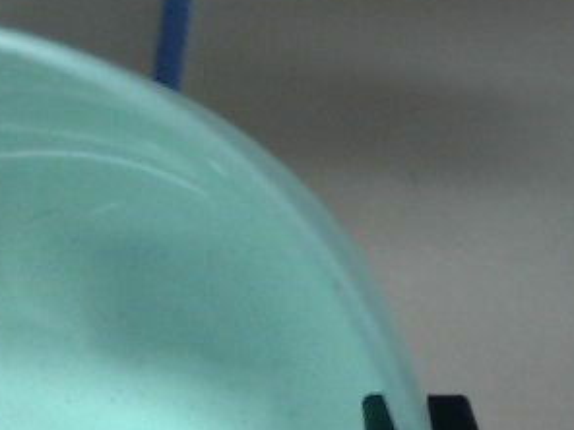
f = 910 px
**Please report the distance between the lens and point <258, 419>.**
18.9 cm

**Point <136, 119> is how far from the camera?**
17.8 cm

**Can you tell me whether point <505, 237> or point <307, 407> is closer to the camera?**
point <307, 407>

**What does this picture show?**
It shows a close-up of part of a round, mint-green container, likely a bowl, on a plain greyish surface, with two dark gripper tips at its rim.

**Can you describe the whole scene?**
A glossy, pale green round container fills much of the left side, with only part of its curved rim in view. Two dark gripper tips are at the bottom edge, one on each side of the rim. The background is a plain greyish surface, with a blue strip showing beyond the rim at the top.

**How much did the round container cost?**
The photo doesn't show its price, so I can't tell.

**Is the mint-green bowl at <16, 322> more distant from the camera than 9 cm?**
yes

